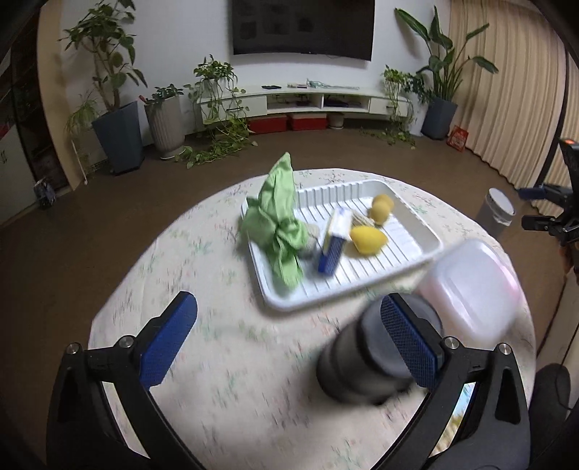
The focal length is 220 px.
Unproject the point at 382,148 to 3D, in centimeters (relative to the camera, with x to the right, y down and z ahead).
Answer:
(81.6, -70.4, 169.7)

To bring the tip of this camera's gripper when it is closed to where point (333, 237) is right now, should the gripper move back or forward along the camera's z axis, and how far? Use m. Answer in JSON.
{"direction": "forward", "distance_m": 0.102}

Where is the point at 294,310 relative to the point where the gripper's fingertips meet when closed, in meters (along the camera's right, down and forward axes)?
(0.009, 0.057, 0.114)

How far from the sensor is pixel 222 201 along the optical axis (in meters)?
0.388

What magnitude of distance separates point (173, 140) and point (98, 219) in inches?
32.20

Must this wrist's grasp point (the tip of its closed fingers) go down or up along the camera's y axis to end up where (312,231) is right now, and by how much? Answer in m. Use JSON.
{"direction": "up", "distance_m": 0.033}

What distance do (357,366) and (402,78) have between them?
2447 millimetres

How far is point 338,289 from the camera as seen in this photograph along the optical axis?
0.756 ft

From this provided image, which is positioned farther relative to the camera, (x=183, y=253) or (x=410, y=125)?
(x=410, y=125)

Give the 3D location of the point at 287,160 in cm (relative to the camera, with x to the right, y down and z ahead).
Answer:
(0.0, -9.2, 28.2)

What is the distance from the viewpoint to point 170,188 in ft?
4.118

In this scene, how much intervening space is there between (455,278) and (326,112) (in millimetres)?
2074

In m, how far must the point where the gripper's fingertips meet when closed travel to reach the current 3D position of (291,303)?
0.098

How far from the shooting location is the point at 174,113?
132.0 cm

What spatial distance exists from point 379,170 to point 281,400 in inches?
59.98

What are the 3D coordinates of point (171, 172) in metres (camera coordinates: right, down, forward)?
(-0.819, -0.410, 1.388)

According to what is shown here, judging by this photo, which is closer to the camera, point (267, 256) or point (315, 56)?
point (267, 256)

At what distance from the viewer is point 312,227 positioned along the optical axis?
0.310m

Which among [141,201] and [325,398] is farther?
[141,201]

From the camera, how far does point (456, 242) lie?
1.046ft

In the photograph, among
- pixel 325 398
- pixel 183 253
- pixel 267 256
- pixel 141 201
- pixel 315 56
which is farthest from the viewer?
pixel 315 56

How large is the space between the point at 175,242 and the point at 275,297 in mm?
192

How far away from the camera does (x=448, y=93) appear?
5.442 ft

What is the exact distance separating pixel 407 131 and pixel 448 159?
0.562m

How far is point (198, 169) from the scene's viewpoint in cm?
140.9

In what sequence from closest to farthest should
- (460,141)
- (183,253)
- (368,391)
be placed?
(368,391) → (183,253) → (460,141)

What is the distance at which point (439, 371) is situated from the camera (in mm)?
52
